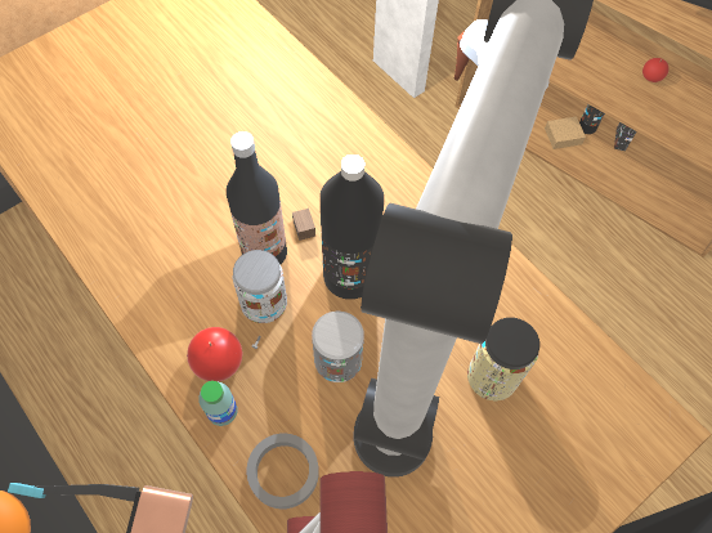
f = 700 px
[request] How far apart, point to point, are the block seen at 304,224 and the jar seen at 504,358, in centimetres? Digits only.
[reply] 41.3
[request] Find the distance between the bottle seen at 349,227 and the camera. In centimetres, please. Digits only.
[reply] 93.7
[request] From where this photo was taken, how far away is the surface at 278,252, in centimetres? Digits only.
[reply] 112.9
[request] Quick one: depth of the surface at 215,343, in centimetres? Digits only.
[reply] 102.1
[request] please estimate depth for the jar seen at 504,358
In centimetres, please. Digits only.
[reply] 93.8
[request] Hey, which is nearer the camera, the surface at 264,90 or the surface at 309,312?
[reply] surface at 309,312
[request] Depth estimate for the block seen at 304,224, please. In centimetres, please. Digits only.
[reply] 117.1
